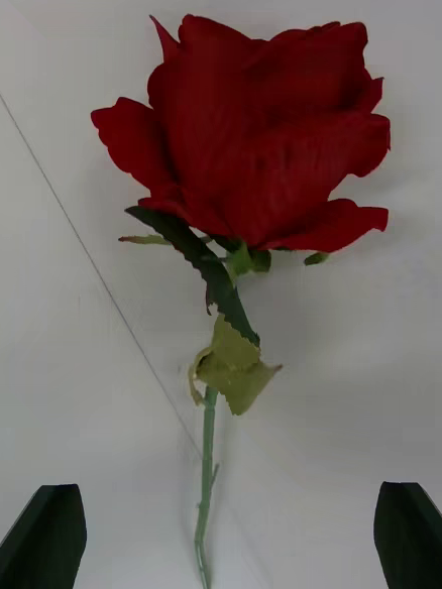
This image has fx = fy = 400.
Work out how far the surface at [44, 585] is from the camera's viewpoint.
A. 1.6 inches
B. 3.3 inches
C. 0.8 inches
B. 3.3 inches
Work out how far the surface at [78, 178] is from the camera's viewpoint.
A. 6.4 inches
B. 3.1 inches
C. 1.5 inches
A. 6.4 inches
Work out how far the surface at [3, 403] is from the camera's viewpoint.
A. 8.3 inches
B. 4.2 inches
A. 8.3 inches
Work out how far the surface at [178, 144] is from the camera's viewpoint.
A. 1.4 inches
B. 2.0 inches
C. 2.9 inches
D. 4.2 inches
D. 4.2 inches
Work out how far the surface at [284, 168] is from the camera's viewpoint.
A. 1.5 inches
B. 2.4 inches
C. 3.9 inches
C. 3.9 inches
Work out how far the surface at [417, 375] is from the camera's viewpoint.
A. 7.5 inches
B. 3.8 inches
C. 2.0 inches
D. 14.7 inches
A. 7.5 inches
